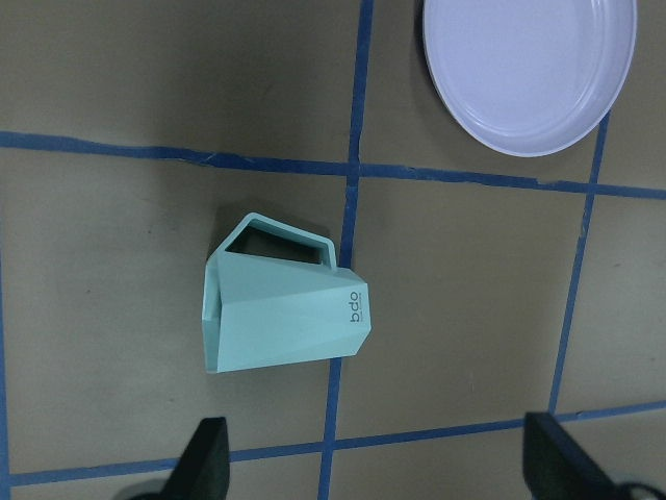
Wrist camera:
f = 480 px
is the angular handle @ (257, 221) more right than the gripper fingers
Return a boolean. false
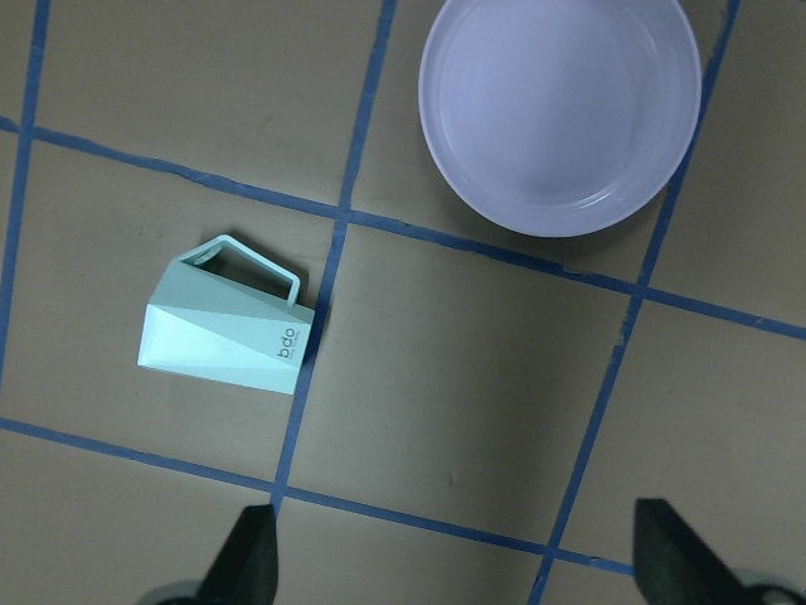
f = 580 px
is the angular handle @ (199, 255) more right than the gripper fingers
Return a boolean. false
